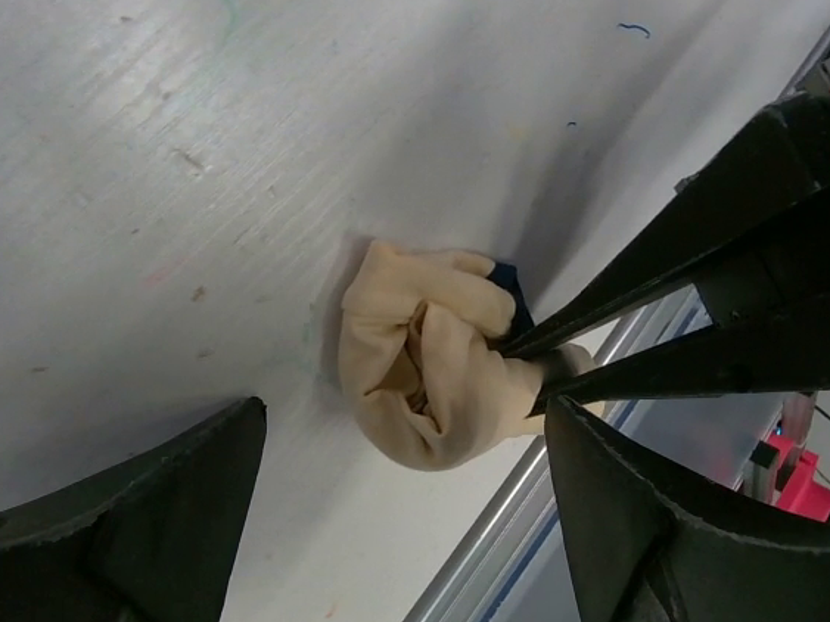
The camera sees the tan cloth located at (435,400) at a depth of 6.2in.
